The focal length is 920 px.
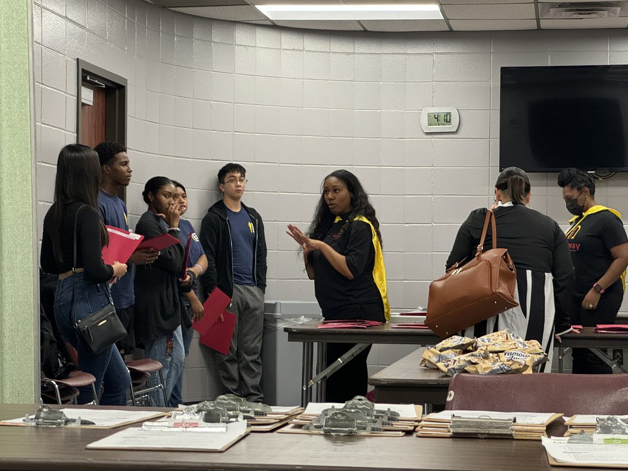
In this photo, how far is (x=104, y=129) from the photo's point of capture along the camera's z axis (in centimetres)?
594

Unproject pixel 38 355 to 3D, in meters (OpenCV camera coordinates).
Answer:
(-0.89, 0.39, 2.94)

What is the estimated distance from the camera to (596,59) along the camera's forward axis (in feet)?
22.8

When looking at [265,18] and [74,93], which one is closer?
[74,93]

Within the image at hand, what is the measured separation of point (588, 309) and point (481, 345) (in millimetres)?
2747

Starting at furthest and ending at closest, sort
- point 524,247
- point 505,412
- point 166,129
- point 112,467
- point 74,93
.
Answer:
point 166,129, point 74,93, point 524,247, point 505,412, point 112,467

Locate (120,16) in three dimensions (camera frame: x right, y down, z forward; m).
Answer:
(-1.26, -1.42, 5.96)

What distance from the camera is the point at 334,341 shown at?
4.45 m

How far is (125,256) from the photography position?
431 cm

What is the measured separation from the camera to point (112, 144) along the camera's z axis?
5.20m

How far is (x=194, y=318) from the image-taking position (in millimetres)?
6057

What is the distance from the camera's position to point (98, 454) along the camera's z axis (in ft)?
5.05

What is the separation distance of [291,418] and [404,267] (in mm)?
5189

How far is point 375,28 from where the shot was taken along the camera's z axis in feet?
22.8

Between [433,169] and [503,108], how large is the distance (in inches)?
27.4

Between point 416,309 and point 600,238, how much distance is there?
1678 mm

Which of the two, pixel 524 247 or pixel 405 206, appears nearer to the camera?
pixel 524 247

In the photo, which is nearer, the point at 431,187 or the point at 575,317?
the point at 575,317

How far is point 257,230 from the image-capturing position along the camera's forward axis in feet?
22.2

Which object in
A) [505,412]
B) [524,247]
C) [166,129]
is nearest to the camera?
[505,412]

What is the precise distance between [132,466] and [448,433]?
0.61 metres

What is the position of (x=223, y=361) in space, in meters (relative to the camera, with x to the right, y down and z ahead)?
(-0.65, 0.91, 6.60)

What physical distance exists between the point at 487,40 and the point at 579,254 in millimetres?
2096
